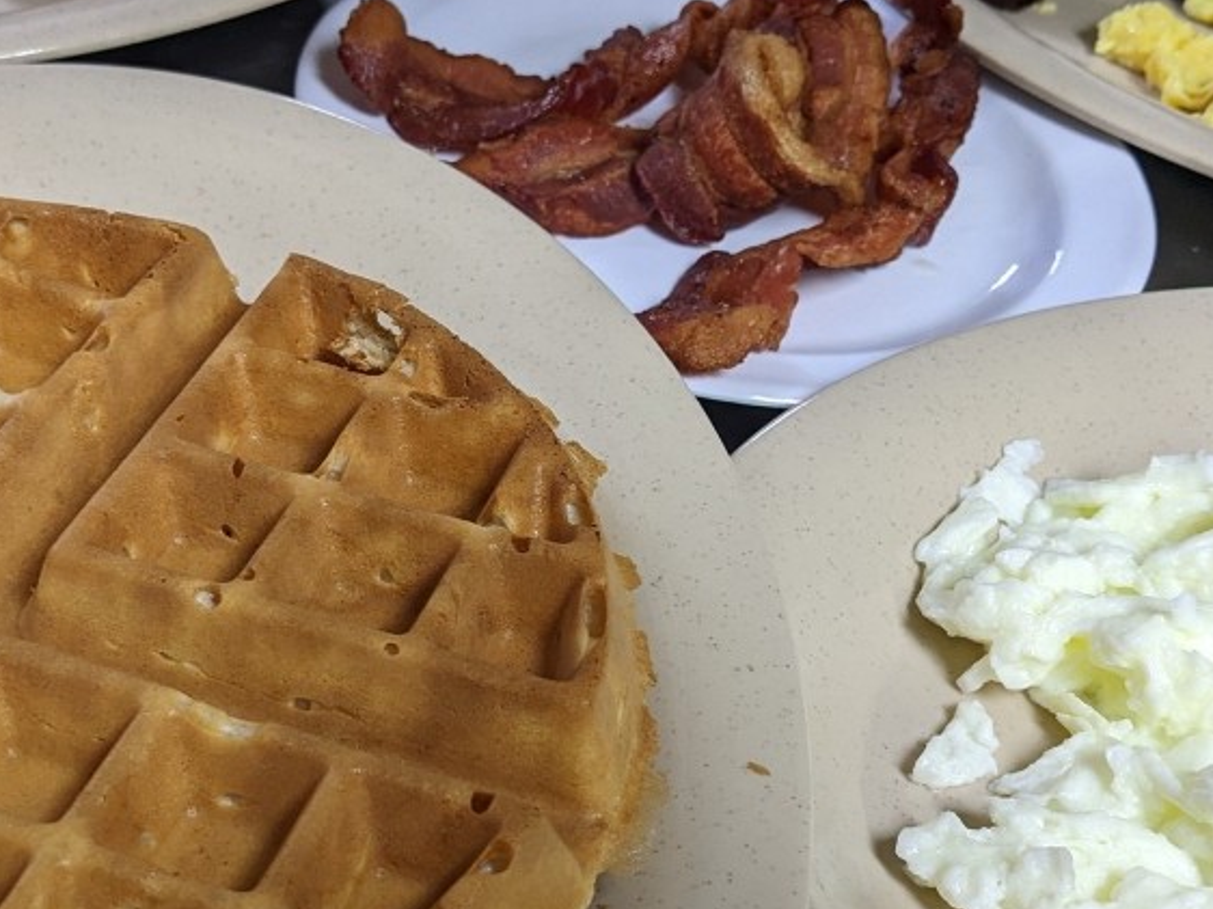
Which is the more faraway one, point (x=216, y=856) or the white plate at pixel (x=840, y=318)? Answer in a sentence.
That would be the white plate at pixel (x=840, y=318).
closest to cam between the pile of bacon at pixel (x=719, y=134) and point (x=195, y=281)? Tell me briefly.
Point (x=195, y=281), by the look of it.
What's the length of the vector from the white plate at pixel (x=840, y=318) to point (x=216, y=856)? Give it in m. Tell me briefly.
Somewhere around 0.221m.
Is point (x=868, y=650) more distant from the camera than 0.32m? Reply YES or NO.
YES.
